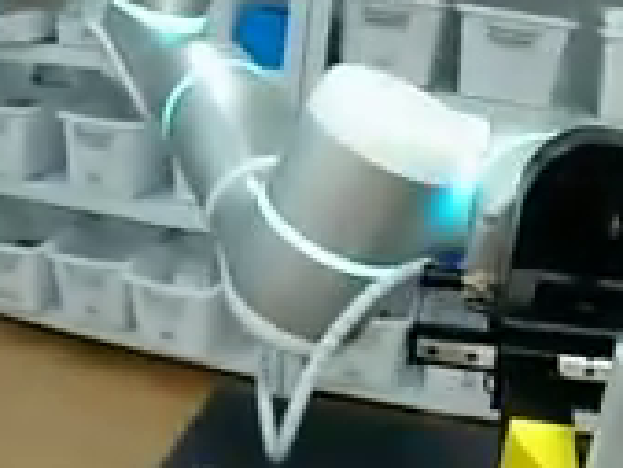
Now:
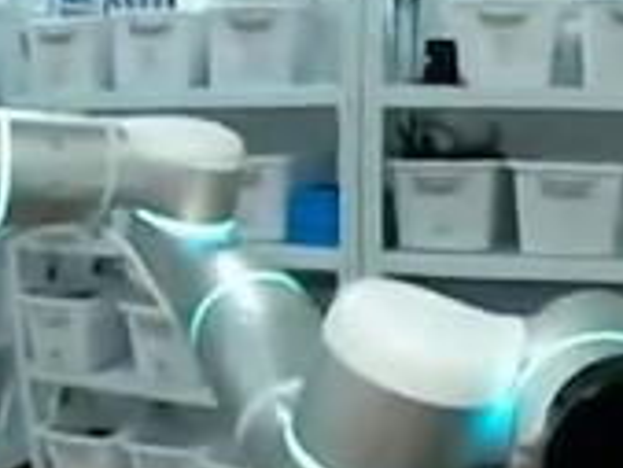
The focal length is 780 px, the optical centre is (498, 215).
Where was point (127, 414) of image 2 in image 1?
[55, 224]
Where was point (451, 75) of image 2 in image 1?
out of view
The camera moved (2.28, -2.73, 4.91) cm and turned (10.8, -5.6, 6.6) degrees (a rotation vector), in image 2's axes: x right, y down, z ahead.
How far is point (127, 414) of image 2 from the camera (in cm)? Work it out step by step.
Same point in image 1: (55, 224)
Lens distortion: too large to triangulate
Estimated depth ≈ 232.6 cm
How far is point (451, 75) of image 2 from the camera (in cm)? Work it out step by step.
Same point in image 1: out of view, so can't triangulate
Estimated depth ≈ 208.8 cm
